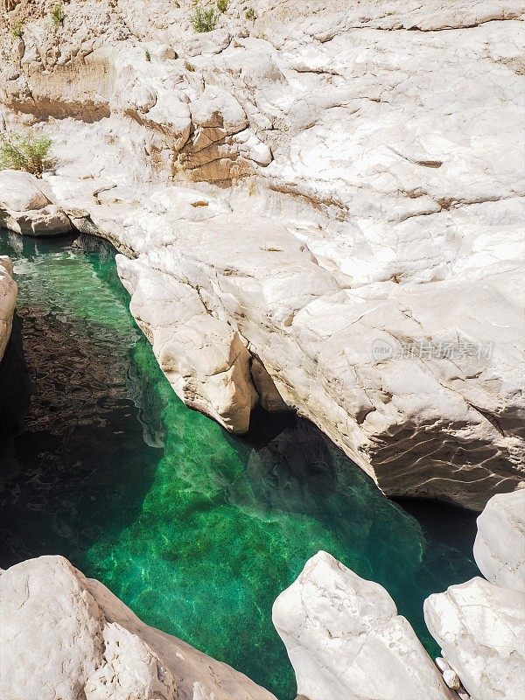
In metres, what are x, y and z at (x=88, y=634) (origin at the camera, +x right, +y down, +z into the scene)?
(-1.24, 2.04, 3.24)

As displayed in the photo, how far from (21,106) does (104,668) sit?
24987mm

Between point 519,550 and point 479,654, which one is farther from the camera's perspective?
point 519,550

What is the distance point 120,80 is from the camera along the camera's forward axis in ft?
53.0

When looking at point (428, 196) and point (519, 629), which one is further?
point (428, 196)

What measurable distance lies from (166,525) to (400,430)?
3.46 meters

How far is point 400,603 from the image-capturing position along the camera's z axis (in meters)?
5.46

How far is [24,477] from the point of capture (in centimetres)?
696

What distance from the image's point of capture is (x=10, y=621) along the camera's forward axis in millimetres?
3086

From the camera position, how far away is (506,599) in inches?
155

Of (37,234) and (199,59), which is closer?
(199,59)

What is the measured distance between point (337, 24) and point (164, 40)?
769 cm

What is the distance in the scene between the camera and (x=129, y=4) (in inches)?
688

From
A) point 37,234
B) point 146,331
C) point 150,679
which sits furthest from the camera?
point 37,234

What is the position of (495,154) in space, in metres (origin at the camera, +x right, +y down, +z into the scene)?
(3.95, -3.32, 7.68)

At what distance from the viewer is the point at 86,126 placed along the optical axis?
64.6ft

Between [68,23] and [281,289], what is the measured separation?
19.1m

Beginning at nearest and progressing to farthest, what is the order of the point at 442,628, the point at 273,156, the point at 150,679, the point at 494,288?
the point at 150,679
the point at 442,628
the point at 494,288
the point at 273,156

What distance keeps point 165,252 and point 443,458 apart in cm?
671

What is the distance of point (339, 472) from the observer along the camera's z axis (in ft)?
24.1

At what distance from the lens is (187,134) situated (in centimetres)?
1309

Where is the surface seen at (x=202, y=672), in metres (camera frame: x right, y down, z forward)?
(-0.50, 2.68, 3.76)

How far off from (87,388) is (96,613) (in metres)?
6.02
